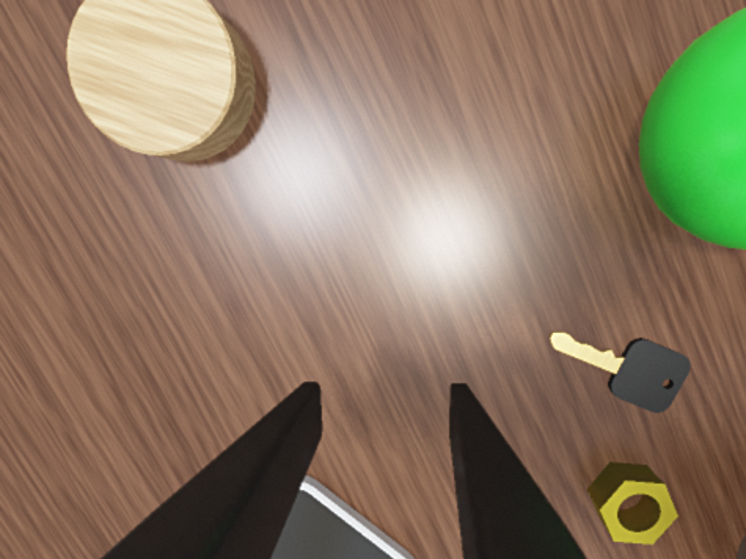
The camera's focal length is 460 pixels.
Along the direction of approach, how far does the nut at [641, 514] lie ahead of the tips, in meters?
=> ~0.051 m.
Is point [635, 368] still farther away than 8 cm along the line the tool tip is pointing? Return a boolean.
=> False
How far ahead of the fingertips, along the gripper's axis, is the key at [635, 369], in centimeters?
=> ~5.5 cm.
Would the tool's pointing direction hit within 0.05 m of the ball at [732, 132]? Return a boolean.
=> False
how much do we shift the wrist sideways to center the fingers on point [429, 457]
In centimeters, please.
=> 1.3 cm right.
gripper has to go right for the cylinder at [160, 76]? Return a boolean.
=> False
